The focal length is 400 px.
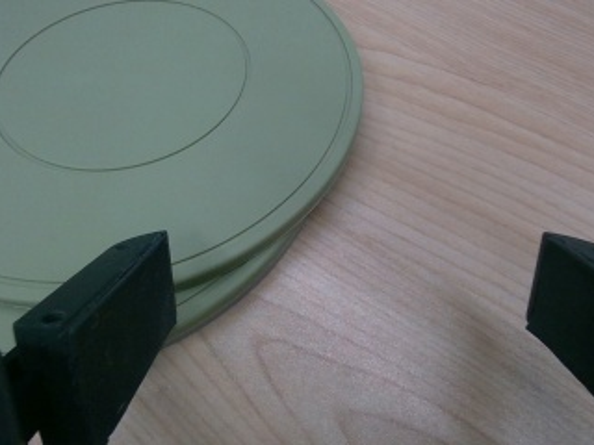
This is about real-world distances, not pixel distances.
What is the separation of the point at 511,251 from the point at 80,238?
120 mm

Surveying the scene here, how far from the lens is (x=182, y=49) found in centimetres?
13.8

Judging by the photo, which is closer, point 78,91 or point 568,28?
point 78,91

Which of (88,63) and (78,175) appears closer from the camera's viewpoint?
(78,175)

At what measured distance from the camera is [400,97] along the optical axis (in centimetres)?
15.4

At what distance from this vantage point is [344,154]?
11.9cm

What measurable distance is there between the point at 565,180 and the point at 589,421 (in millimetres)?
76

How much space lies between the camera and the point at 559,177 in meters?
0.14

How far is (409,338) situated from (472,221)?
0.04 m

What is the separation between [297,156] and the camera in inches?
4.73

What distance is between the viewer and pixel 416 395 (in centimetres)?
10.3

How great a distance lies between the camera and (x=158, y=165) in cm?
10.7

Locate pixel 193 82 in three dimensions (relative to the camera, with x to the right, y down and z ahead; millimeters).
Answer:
(-32, -44, 128)

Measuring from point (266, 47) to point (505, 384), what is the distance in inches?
5.20

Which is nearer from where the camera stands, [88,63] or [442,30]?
[88,63]

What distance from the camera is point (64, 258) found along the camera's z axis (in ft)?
0.31

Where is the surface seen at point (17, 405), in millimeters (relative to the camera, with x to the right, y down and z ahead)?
(-38, 25, 56)
